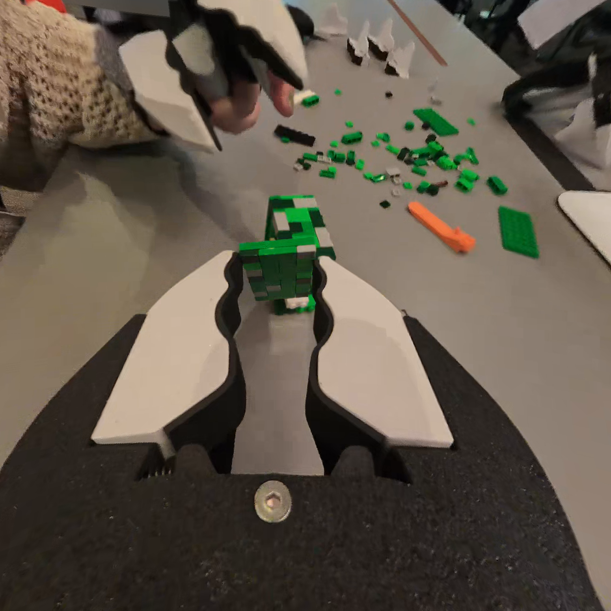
Input: Work out whether the spot at (117, 252) or the spot at (205, 121) is the more distant one.
Output: The spot at (117, 252)
Input: distance from camera to the spot at (112, 115)?
Output: 264 mm
Input: Range to the spot at (120, 38)?
Output: 158 mm
Input: Let me know the depth of the spot at (554, 456).
Output: 226 mm
Input: Which is the more distant of the spot at (575, 545) and the spot at (517, 299)?
Output: The spot at (517, 299)
